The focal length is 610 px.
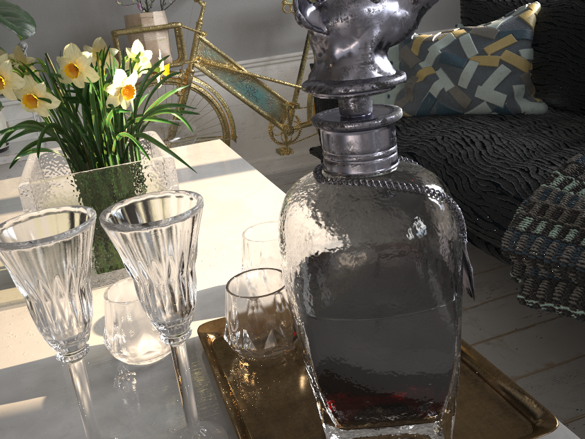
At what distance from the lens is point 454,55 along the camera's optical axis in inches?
80.8

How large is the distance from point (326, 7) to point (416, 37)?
6.07ft

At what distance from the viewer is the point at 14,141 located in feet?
9.00

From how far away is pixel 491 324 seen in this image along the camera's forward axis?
163 cm

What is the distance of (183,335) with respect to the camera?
520 mm

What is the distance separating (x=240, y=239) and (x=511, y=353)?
831 mm

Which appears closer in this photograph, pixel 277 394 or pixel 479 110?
pixel 277 394

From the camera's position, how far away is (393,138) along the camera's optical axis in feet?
1.53

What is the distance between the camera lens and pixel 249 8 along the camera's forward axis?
2.90 metres

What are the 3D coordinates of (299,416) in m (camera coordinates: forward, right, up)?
(0.58, 0.01, -0.18)

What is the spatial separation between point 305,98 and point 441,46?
1.14 m

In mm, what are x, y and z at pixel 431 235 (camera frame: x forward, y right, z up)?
(446, 100, -11)

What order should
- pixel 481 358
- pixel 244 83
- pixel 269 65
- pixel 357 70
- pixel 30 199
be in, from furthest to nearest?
1. pixel 269 65
2. pixel 244 83
3. pixel 30 199
4. pixel 481 358
5. pixel 357 70

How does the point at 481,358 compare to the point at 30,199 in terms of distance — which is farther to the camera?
the point at 30,199

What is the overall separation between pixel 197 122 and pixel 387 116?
8.62 ft

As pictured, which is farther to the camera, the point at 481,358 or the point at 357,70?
the point at 481,358

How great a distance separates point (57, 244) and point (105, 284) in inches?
18.1

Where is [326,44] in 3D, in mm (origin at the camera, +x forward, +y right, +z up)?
(439, 25, 128)

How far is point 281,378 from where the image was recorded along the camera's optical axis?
0.64 metres

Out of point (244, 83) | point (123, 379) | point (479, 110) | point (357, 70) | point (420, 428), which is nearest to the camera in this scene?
point (357, 70)

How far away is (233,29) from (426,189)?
8.66 feet

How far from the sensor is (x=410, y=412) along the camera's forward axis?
0.50 m

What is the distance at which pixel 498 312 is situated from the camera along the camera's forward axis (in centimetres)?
168
